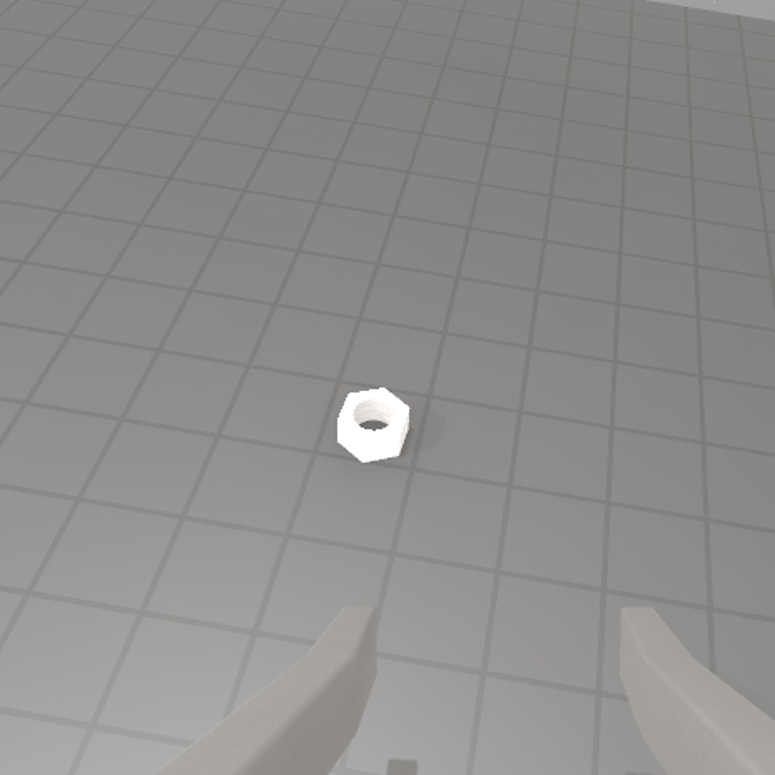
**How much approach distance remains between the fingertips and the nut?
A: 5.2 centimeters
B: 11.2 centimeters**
B

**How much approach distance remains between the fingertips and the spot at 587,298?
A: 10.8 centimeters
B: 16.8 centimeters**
B

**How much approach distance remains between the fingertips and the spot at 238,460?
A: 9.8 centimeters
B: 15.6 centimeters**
A

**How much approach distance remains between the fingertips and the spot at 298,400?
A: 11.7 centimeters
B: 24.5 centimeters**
A

